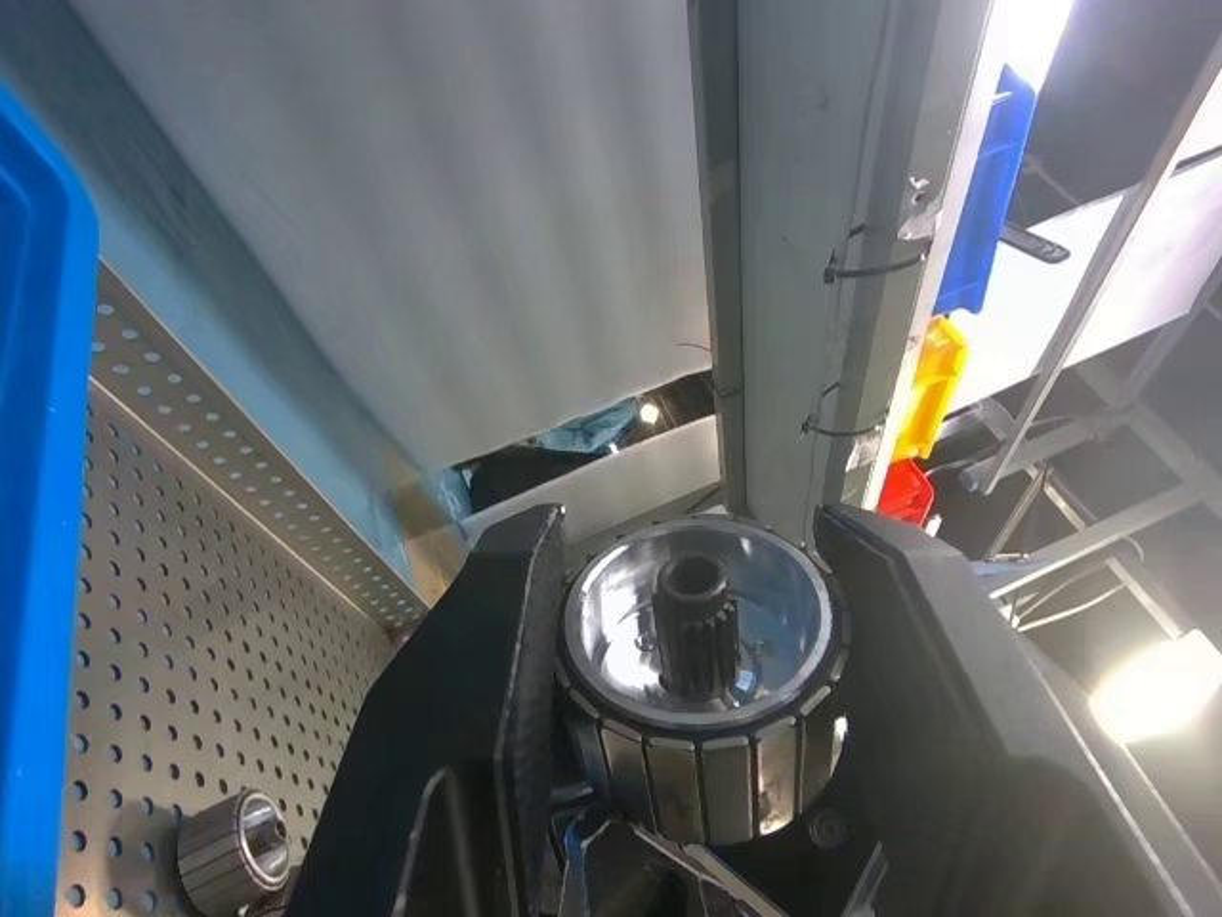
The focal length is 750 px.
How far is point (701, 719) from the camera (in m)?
0.08
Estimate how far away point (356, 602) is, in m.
0.55
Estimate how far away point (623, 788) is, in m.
0.08
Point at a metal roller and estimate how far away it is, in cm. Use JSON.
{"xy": [701, 669], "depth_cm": 8.0}
